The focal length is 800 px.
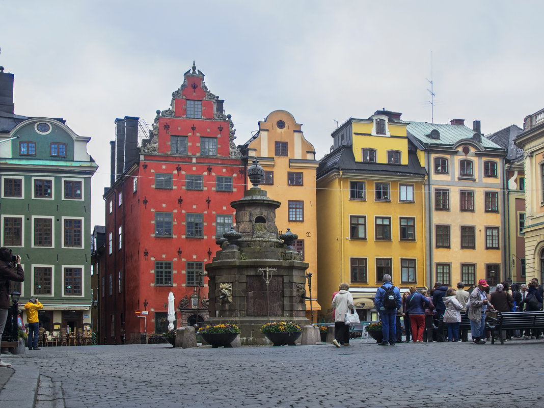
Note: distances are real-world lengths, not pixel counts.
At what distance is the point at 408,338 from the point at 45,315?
30114mm

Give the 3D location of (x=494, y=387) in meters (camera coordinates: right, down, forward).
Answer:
(2.93, 2.41, 10.57)

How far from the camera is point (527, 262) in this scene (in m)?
47.1

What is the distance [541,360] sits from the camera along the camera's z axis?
14.9 meters

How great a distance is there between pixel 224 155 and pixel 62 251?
41.1 ft

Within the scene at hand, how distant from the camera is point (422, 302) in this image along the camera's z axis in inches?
923

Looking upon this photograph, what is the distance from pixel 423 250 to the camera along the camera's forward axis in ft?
190

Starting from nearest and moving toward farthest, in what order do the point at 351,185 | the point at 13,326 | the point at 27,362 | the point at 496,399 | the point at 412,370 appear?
the point at 496,399, the point at 412,370, the point at 27,362, the point at 13,326, the point at 351,185

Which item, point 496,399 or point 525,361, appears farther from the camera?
point 525,361

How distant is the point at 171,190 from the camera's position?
53.0 m

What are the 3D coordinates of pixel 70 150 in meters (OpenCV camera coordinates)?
(-13.00, -3.45, 51.55)

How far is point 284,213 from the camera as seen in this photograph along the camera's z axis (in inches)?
2183

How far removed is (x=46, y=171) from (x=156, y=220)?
7.63 metres

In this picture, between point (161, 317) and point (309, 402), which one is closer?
point (309, 402)

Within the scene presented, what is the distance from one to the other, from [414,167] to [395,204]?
10.6 feet

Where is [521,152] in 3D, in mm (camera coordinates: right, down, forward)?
(19624, -4081, 63199)

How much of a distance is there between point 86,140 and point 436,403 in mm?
45175

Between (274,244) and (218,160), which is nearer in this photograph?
(274,244)

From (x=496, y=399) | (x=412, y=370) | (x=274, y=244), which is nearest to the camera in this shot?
(x=496, y=399)

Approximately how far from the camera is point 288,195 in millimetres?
55582

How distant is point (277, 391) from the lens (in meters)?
10.6

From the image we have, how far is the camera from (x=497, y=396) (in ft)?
32.0

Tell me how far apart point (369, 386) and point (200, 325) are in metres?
24.2
